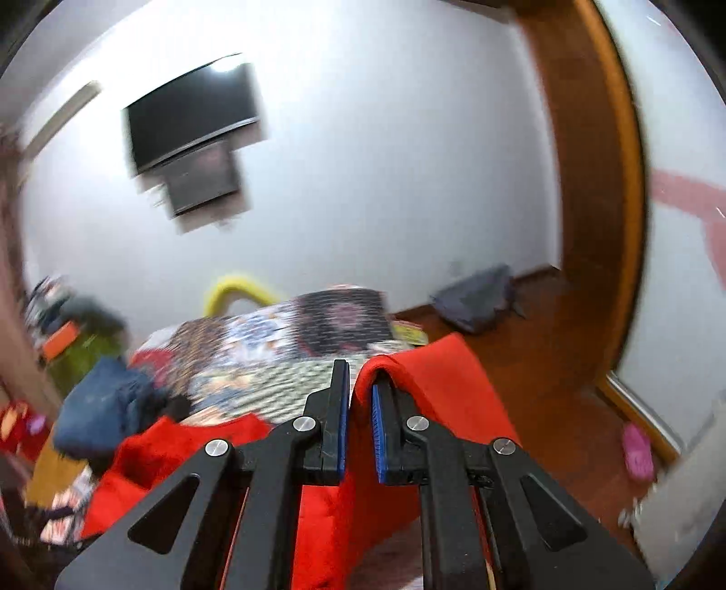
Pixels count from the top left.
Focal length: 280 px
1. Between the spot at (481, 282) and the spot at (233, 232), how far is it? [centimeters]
About 128.5 centimeters.
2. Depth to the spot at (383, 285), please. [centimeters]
155.1 centimeters or so.
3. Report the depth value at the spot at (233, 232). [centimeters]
Looks like 128.5 centimeters.
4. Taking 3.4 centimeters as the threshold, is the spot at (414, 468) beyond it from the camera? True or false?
True
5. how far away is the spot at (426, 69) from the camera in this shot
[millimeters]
1068 millimeters.
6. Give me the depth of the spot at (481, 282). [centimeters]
It's about 133.1 centimeters away.
